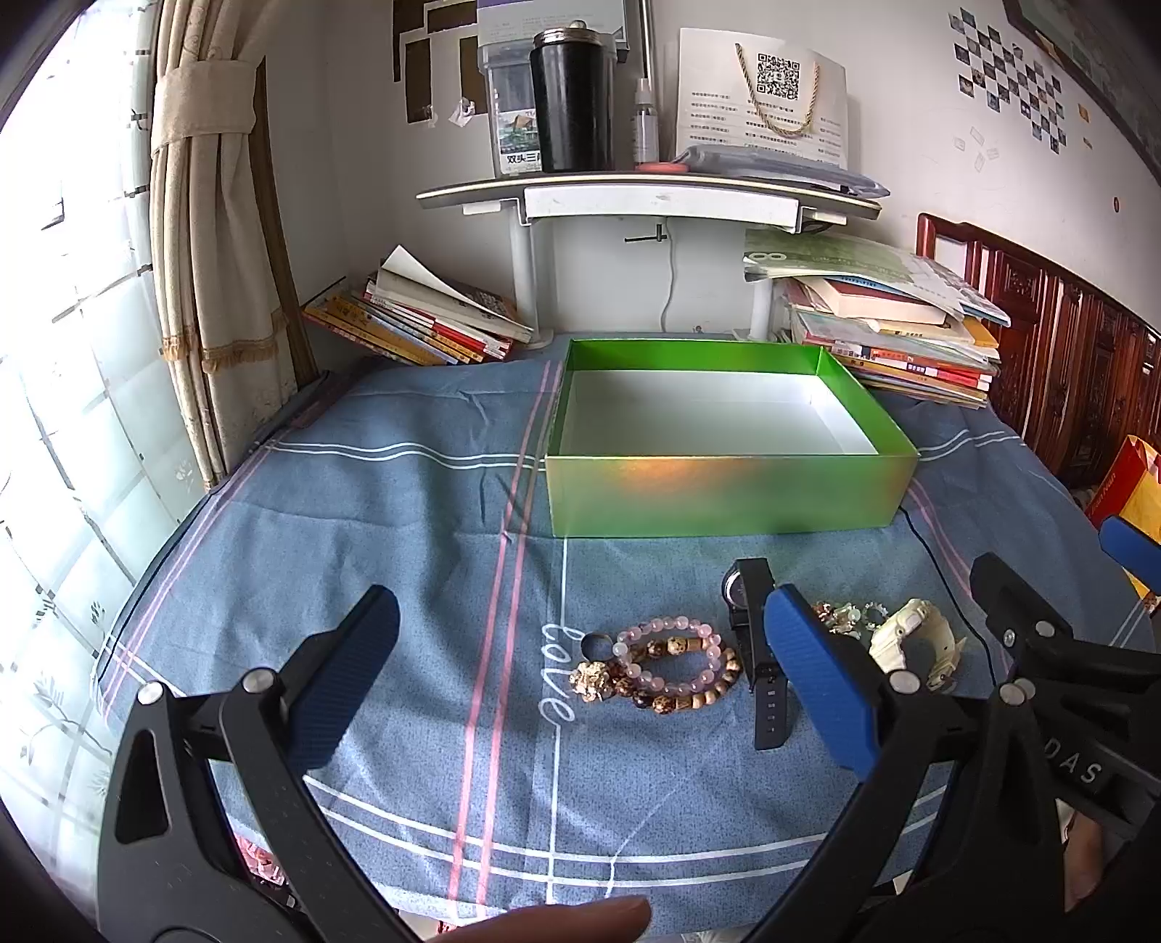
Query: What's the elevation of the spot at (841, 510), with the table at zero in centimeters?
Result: 2.3 centimeters
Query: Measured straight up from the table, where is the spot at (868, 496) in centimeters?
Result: 3.6 centimeters
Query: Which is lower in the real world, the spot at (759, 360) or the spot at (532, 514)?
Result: The spot at (532, 514)
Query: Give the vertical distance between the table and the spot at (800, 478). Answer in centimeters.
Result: 5.5 centimeters
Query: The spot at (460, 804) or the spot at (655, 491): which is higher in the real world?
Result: The spot at (655, 491)
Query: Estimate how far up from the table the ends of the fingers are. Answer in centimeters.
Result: 12.7 centimeters
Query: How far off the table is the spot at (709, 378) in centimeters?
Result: 3.1 centimeters
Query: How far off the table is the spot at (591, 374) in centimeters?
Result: 3.5 centimeters
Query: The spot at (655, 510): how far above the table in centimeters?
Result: 2.7 centimeters
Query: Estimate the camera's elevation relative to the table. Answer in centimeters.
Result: 23.2 centimeters
